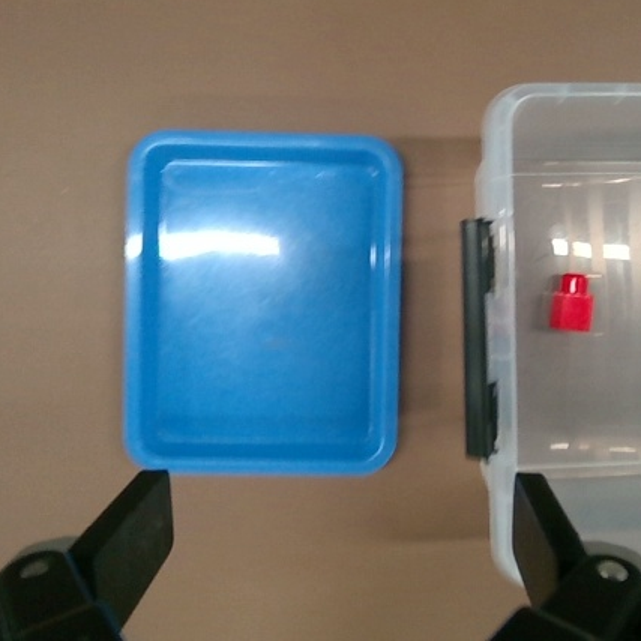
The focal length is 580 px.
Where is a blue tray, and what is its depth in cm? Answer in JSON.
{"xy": [264, 234], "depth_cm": 58.9}
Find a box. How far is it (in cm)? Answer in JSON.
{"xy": [599, 176], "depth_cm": 60.8}
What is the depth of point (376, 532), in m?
0.60
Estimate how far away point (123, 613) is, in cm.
12.2
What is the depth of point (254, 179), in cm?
58.8
